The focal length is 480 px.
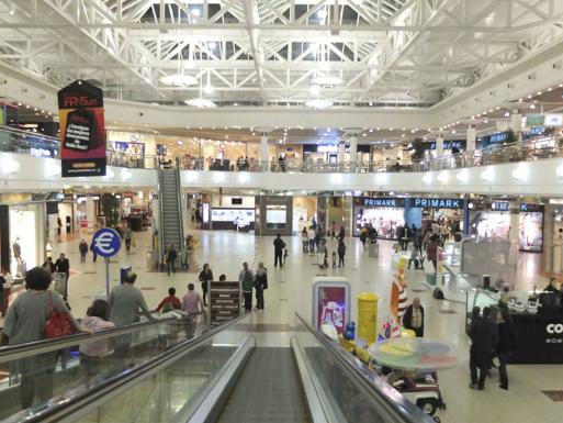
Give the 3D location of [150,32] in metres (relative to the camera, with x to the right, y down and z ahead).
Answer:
(-6.13, -8.39, 22.51)

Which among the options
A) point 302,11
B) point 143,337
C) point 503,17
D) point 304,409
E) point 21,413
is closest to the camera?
point 21,413

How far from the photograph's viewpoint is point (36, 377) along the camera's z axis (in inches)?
152

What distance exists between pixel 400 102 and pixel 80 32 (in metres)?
22.5

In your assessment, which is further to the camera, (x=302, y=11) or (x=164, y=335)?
(x=302, y=11)

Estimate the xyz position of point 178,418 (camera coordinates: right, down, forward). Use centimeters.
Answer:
(-92, 183, 426)

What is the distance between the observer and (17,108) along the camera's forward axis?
24428 millimetres

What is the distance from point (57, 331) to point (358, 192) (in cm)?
2605

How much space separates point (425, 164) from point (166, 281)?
50.4 ft

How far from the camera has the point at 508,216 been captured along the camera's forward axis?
1028 inches

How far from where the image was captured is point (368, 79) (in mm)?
26975

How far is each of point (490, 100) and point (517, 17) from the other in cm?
642

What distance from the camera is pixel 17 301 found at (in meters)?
4.28

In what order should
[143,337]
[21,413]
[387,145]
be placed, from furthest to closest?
[387,145]
[143,337]
[21,413]

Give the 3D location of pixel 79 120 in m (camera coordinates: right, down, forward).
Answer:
(-4.68, -2.11, 11.10)

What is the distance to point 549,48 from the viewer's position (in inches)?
657

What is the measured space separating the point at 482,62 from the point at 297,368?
17221mm

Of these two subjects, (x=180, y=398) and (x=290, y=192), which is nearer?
(x=180, y=398)

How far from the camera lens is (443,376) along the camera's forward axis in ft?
30.2

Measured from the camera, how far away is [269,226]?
35.2m

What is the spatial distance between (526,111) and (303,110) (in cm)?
1311

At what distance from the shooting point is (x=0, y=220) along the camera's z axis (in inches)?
601
